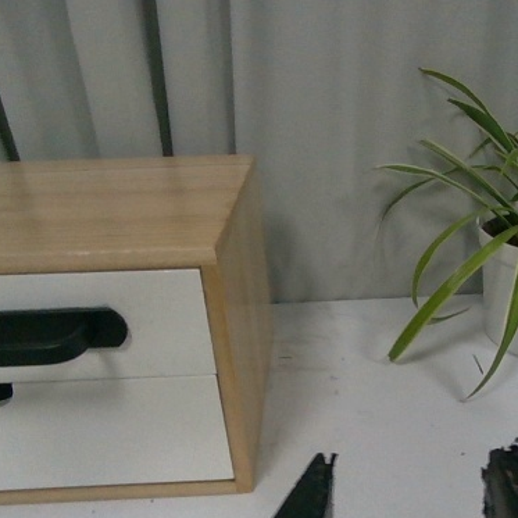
Q1. How far across, left or right, is the drawer at pixel (167, 333) from the jaws (mm)?
A1. left 120

Q2. How far ahead along the tool axis is the drawer at pixel (167, 333) from the TCP (mm)?
A2. 232

